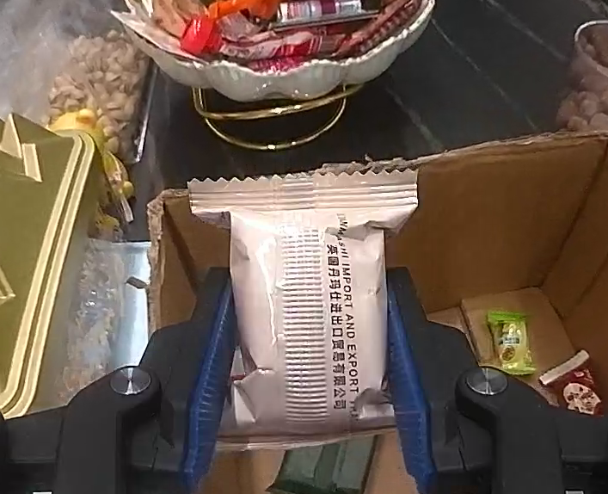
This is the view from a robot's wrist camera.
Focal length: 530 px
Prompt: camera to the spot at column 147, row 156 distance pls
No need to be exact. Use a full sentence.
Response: The camera sees the spot at column 147, row 156 at a depth of 47 cm.

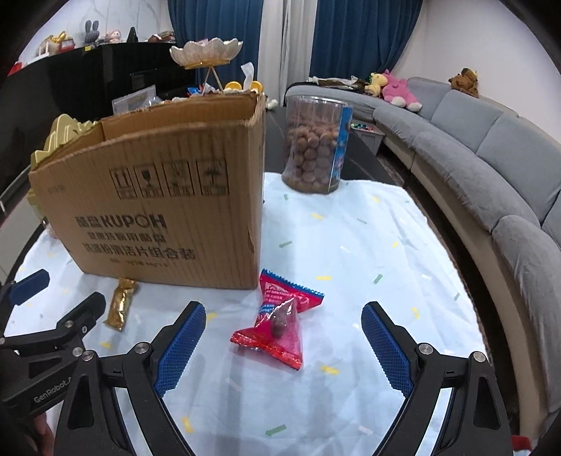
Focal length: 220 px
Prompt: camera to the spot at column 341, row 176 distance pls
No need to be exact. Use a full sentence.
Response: The camera sees the spot at column 341, row 176 at a depth of 39 cm.

